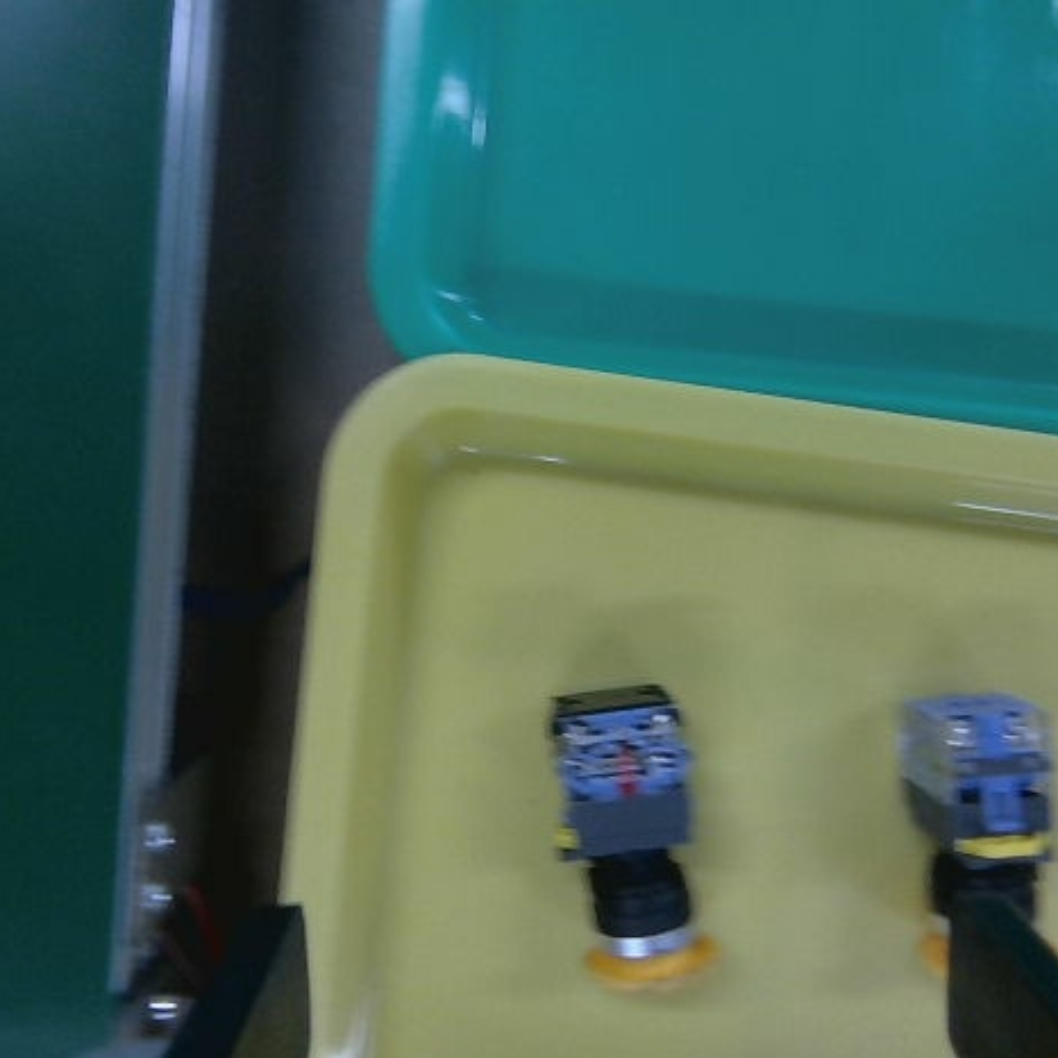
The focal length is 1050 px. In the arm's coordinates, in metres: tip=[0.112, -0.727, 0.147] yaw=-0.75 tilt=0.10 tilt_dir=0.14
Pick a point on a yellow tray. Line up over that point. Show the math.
Yellow tray: at (543, 532)
Spot straight below the gripper: (564, 758)
Error right in the image ≈ -0.004 m
Error up in the image ≈ 0.061 m
Image right, in the arm's axes = (cos(yaw), sin(yaw)) = (cos(-0.75), sin(-0.75)) = (0.732, -0.682)
Image up, in the arm's axes = (-sin(yaw), cos(yaw)) = (0.682, 0.732)
Move = error right * image right + error up * image up = -0.004 * (0.732, -0.682) + 0.061 * (0.682, 0.732) = (0.039, 0.047) m
Goal = tip + move = (0.112, -0.727) + (0.039, 0.047) = (0.151, -0.680) m
Distance to move = sqrt(0.039^2 + 0.047^2) = 0.061 m
Already lined up (within 0.02 m)? 0.061 >= 0.02, so no
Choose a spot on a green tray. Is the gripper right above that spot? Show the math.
Green tray: at (986, 214)
Spot straight below the gripper: (564, 758)
Error right in the image ≈ 0.124 m
Error up in the image ≈ 0.150 m
Image right, in the arm's axes = (cos(yaw), sin(yaw)) = (cos(-0.75), sin(-0.75)) = (0.732, -0.682)
Image up, in the arm's axes = (-sin(yaw), cos(yaw)) = (0.682, 0.732)
Move = error right * image right + error up * image up = 0.124 * (0.732, -0.682) + 0.150 * (0.682, 0.732) = (0.193, 0.025) m
Goal = tip + move = (0.112, -0.727) + (0.193, 0.025) = (0.305, -0.702) m
Distance to move = sqrt(0.193^2 + 0.025^2) = 0.195 m
Lined up (within 0.02 m)? 0.195 >= 0.02, so no
